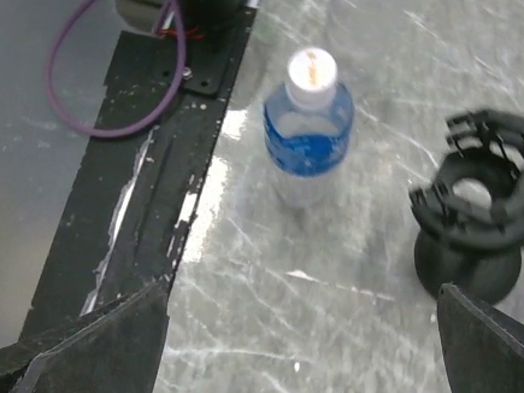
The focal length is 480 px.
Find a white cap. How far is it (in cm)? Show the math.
Location: (312, 70)
Opposite edges: (311, 47), (311, 109)
Apparent size = 109 - 47 = 62 px
Real size ≈ 3.6 cm
Depth = focal length · real size / apparent size = 480 · 3.6 / 62 = 27.9 cm
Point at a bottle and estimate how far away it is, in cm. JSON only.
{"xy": [310, 110], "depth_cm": 29.3}
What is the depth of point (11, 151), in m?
0.459
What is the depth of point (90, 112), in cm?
47.4
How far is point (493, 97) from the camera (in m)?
0.529
